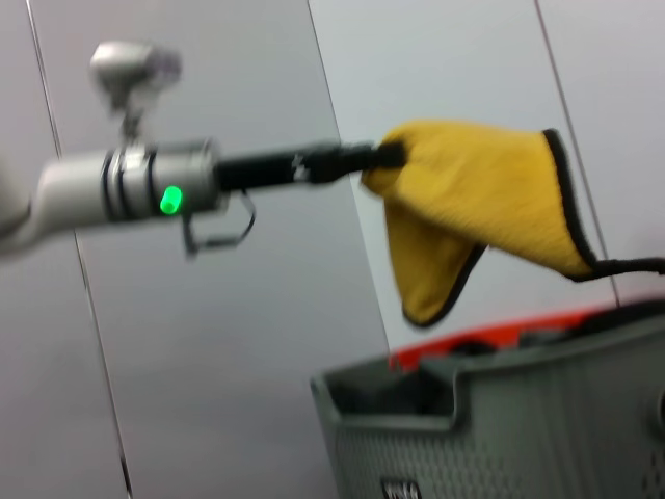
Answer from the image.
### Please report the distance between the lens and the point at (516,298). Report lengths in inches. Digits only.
29.1

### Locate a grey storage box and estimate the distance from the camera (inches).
(509,417), 15.2 inches

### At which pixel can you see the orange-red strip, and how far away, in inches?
(499,337), 29.8 inches

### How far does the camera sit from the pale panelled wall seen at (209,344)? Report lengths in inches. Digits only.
31.8

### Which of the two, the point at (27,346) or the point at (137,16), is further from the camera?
point at (137,16)

